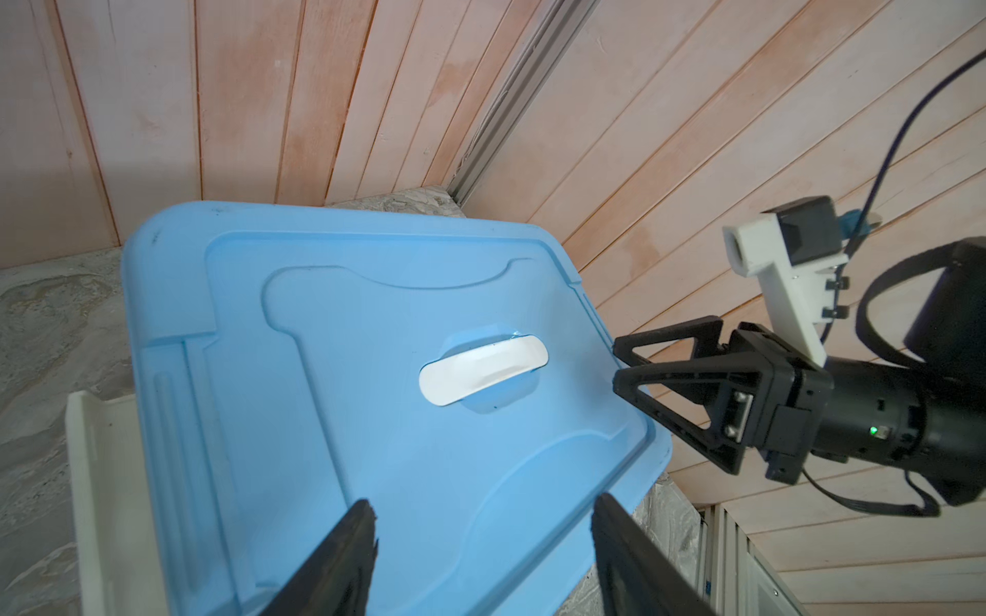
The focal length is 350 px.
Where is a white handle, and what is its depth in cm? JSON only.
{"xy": [453, 377], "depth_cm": 20.5}
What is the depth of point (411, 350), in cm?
20.0
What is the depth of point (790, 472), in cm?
19.4
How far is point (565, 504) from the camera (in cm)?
21.3
